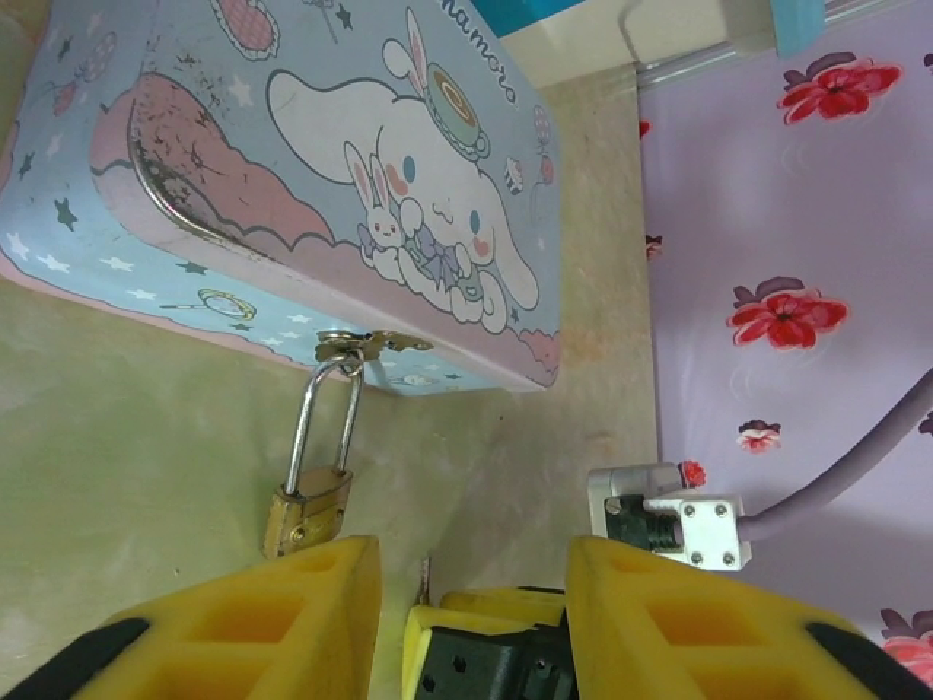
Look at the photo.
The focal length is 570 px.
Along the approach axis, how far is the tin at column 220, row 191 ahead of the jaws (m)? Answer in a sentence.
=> The forward distance from the fingertips along the gripper's axis to the tin at column 220, row 191 is 0.040 m.
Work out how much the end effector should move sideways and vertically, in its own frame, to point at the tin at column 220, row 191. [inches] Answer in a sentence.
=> It's 1.9 in to the left and 1.8 in up in the gripper's frame.
